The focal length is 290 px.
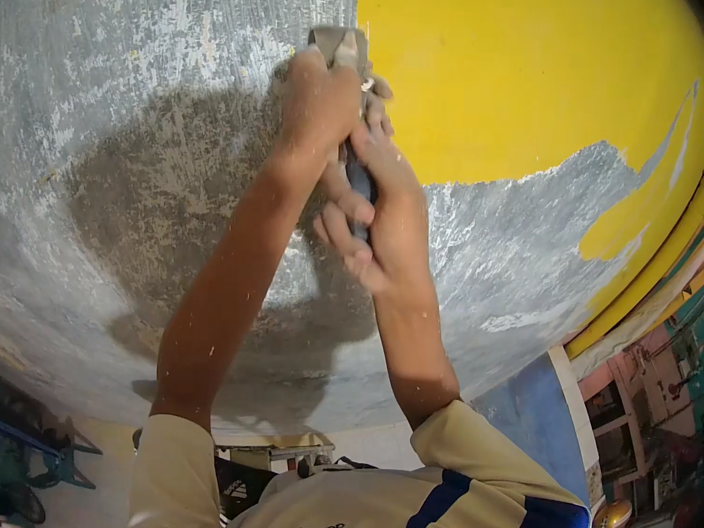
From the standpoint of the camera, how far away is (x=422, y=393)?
0.32 meters

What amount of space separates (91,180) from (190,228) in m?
0.17

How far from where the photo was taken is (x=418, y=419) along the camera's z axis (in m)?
0.36

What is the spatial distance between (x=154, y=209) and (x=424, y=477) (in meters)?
0.46

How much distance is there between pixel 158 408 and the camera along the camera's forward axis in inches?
8.24

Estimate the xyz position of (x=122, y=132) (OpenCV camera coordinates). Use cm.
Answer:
(-25.3, -15.0, 22.3)

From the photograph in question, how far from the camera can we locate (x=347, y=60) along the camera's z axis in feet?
0.61

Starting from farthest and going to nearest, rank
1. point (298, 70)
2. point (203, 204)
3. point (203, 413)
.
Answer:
point (203, 204)
point (203, 413)
point (298, 70)

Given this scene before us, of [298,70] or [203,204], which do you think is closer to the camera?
[298,70]

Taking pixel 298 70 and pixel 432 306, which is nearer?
pixel 298 70

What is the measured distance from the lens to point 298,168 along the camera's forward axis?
185 millimetres

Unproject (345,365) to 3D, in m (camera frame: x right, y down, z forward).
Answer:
(-0.017, 0.322, 0.882)

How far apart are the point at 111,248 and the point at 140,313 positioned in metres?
0.20

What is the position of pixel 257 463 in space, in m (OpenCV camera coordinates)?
(-0.222, 0.500, 0.567)

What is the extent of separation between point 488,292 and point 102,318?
37.06 inches

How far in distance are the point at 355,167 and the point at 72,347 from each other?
1039 millimetres

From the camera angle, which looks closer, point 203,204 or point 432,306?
point 432,306

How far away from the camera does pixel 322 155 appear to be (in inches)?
7.57

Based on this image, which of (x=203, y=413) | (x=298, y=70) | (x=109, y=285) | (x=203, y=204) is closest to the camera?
(x=298, y=70)

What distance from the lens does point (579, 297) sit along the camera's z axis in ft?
3.06

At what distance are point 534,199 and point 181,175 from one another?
0.55 metres

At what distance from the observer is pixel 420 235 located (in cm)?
20.1

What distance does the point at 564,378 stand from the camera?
4.661ft
